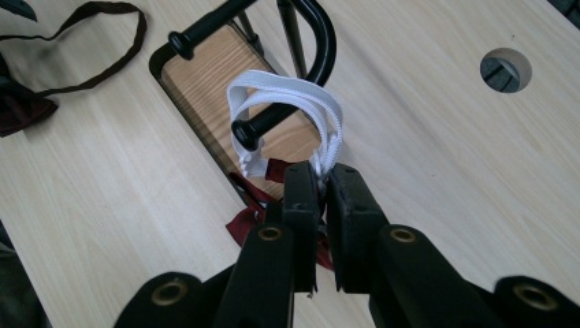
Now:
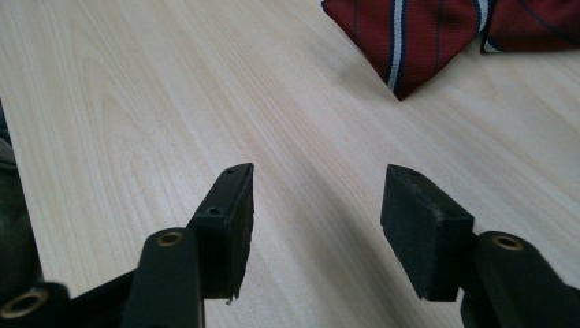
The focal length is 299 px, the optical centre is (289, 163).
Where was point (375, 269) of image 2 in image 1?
out of view
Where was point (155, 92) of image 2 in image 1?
[121, 239]
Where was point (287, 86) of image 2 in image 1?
[202, 245]
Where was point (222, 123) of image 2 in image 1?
[164, 266]
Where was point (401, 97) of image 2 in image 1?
hidden
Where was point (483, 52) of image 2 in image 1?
hidden
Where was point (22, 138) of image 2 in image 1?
[31, 264]
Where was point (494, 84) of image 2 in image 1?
hidden
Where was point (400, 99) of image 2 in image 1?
hidden
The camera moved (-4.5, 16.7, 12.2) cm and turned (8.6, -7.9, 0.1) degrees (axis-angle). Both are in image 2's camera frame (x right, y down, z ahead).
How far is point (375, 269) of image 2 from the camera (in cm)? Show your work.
Same point in image 1: out of view, so can't triangulate
Depth by eye ≈ 12.6 cm
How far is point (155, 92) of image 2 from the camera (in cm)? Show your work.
Same point in image 1: (121, 239)
Lens distortion: small
Without the rotation = (121, 239) rotated by (-8.6, 7.9, -0.1) degrees = (165, 283)
Disparity in y = 283 − 92 = 191 px
Pixels from centre = 283 − 163 = 120 px
Depth = (focal length × move down − pixels from centre × move ahead) ÷ disparity = (299 × 16.7 − 120 × 12.2) ÷ 191 = (4993.3 − 1464) ÷ 191 = 3529.3 ÷ 191 = 18.5 cm
